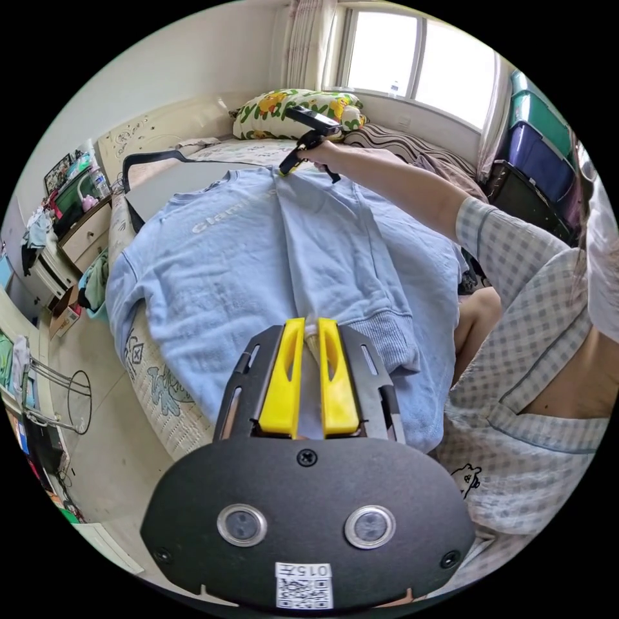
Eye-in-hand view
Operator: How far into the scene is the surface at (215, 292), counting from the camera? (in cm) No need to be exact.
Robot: Approximately 23 centimetres.
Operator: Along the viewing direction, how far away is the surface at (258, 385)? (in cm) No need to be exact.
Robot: It's 7 centimetres away.
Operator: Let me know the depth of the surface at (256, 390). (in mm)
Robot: Roughly 72 millimetres.
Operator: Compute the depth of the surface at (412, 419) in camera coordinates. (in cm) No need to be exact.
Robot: It's 16 centimetres away.
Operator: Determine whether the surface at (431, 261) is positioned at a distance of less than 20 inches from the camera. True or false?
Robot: true
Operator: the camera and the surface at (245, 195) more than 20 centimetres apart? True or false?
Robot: true
